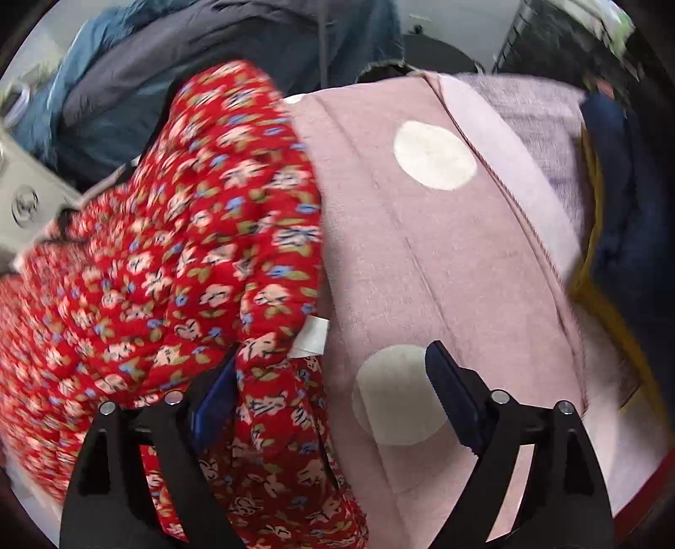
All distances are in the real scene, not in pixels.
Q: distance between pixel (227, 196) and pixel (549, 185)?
26.3 centimeters

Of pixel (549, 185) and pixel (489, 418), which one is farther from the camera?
pixel (549, 185)

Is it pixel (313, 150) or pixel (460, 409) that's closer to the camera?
pixel (460, 409)

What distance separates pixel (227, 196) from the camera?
12.0 centimeters

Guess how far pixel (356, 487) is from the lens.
14.3 centimeters

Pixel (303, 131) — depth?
21.8 centimeters

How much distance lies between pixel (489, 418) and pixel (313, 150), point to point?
22.9 centimeters

